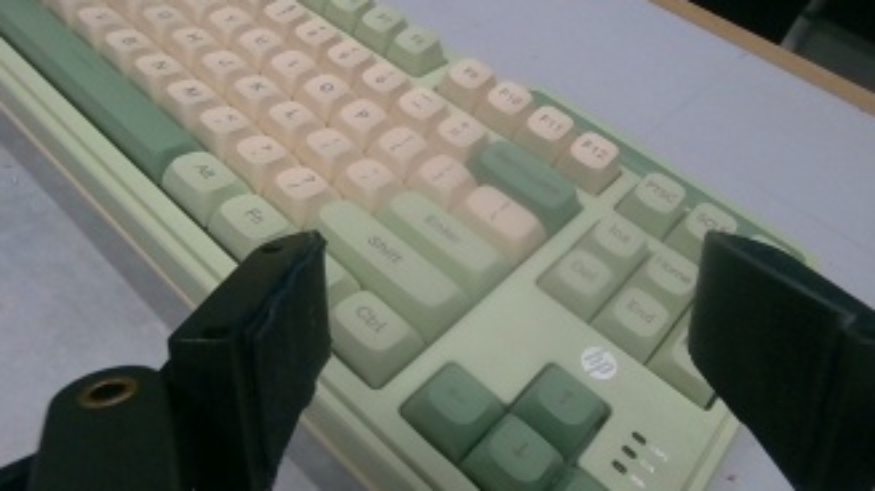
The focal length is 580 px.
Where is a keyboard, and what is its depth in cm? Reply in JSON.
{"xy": [241, 100], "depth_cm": 19.7}
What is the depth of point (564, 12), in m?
0.37
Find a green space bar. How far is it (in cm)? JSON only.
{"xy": [150, 140], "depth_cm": 17.5}
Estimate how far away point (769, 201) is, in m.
0.27
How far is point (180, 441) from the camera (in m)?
0.06
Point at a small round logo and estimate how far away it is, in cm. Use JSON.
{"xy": [598, 364], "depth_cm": 15.6}
